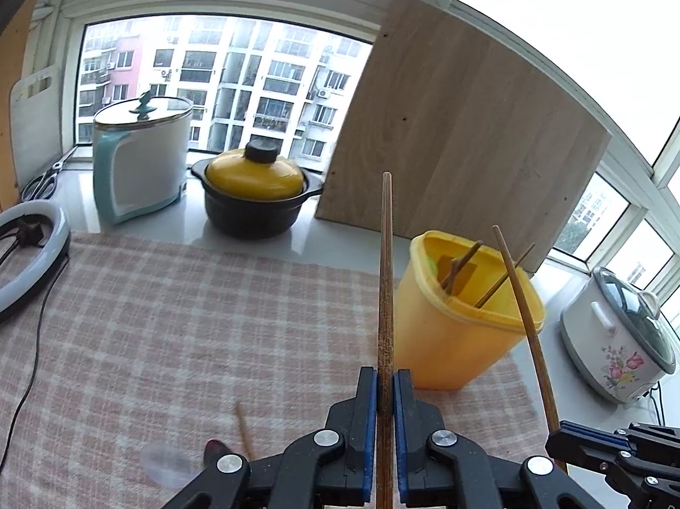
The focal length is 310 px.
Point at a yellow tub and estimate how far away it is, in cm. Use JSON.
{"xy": [447, 341], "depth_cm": 27.1}
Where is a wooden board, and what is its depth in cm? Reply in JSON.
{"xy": [481, 141], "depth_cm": 47.8}
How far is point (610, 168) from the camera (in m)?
0.595
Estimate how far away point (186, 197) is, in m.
0.421
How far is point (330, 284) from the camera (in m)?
0.411
